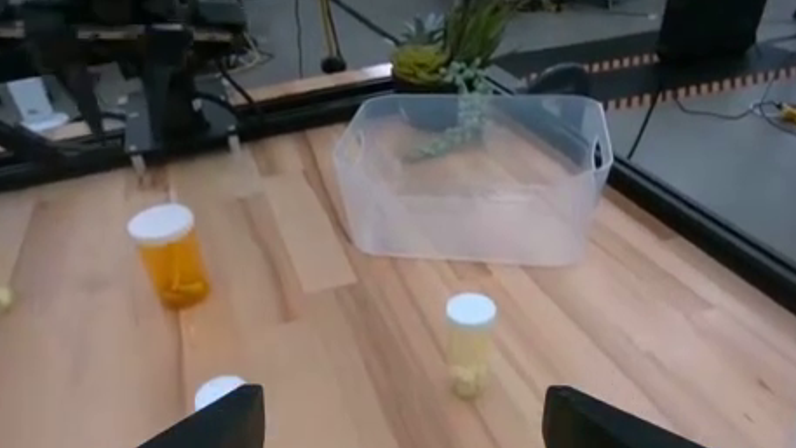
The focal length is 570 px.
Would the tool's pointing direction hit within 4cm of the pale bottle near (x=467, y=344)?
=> Nope.
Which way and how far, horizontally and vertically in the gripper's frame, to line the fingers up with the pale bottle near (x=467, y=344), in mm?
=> You'd move 48mm right and 69mm down.
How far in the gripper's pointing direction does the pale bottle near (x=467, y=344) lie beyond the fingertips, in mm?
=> 183mm along the approach axis.
